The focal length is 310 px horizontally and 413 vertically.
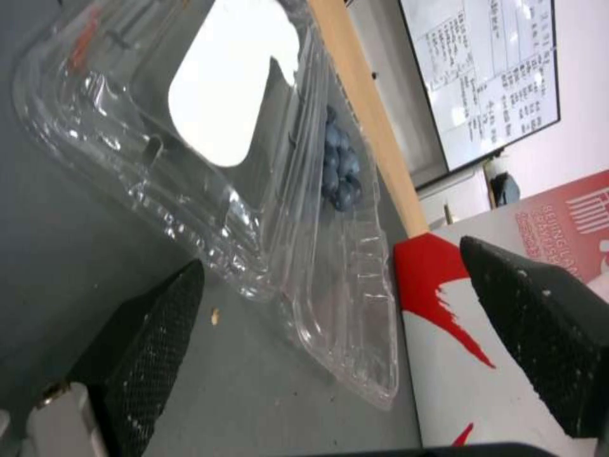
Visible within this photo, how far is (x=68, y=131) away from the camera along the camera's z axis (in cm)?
10.4

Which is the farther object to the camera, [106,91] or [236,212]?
[236,212]

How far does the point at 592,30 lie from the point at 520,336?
2.926 metres

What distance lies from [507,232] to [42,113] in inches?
15.48

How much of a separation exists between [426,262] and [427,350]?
0.079 m

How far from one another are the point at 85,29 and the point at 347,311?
20.4 centimetres

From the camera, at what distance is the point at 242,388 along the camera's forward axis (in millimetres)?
145

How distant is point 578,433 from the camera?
0.072m

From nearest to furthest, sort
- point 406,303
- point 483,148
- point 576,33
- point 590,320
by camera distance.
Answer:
1. point 590,320
2. point 406,303
3. point 576,33
4. point 483,148

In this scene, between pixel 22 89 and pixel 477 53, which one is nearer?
pixel 22 89

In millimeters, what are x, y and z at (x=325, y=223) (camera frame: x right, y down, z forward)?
(17, -4, 246)

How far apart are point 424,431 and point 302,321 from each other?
0.230 metres

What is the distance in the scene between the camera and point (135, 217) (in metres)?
0.118

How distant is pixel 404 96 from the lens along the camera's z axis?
265.5 centimetres

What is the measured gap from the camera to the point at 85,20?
0.117 metres

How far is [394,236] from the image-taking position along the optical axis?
44.9 centimetres

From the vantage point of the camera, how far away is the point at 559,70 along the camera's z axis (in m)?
2.230

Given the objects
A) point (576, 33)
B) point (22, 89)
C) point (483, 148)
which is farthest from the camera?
point (483, 148)

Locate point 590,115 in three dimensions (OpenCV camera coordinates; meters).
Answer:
(2.197, -0.655, 2.343)

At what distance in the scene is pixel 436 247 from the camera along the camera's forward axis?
1.239 feet

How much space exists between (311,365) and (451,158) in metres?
2.923

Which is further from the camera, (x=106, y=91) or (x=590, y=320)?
(x=106, y=91)

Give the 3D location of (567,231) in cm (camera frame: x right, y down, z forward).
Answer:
(26.6, 0.1, 30.9)
